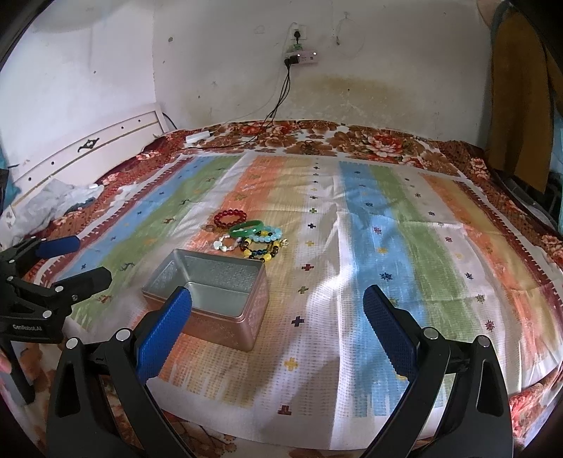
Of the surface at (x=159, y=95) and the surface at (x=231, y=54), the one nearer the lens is the surface at (x=231, y=54).
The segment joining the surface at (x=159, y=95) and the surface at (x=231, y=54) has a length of 0.587 metres.
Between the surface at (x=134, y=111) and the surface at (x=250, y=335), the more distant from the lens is the surface at (x=134, y=111).
